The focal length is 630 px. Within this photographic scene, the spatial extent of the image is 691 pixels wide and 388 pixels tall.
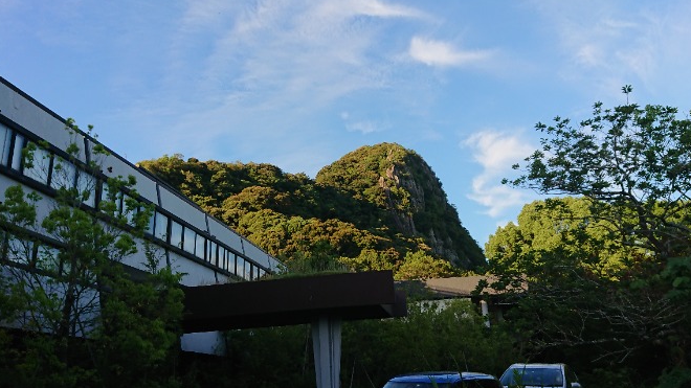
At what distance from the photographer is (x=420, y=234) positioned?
262 feet

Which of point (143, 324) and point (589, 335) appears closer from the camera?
point (143, 324)

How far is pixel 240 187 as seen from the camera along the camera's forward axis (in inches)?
2685

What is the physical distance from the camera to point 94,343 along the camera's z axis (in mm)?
16342

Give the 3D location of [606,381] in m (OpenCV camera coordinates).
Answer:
(5.48, 3.94, 13.13)

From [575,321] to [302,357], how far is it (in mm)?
15490

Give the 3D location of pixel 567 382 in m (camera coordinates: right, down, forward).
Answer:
(5.36, 4.54, 15.05)

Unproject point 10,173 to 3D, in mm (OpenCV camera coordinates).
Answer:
(-9227, -574, 17345)

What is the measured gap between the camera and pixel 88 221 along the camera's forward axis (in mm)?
14854

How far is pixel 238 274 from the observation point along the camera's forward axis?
1462 inches

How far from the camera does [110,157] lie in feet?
76.1

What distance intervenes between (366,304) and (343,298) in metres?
0.86

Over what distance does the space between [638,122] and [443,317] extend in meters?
17.8

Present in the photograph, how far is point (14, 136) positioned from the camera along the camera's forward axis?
58.9ft

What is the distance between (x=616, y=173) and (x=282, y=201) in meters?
53.8

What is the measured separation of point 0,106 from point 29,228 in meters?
3.50

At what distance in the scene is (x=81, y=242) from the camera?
49.6 ft

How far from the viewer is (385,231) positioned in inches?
2797

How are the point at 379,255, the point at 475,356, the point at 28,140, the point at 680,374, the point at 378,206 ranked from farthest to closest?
the point at 378,206, the point at 379,255, the point at 475,356, the point at 28,140, the point at 680,374

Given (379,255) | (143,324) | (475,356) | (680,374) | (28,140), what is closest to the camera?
(680,374)

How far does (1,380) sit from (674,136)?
50.7 ft

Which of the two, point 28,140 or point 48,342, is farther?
point 28,140

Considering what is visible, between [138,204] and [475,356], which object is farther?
[475,356]
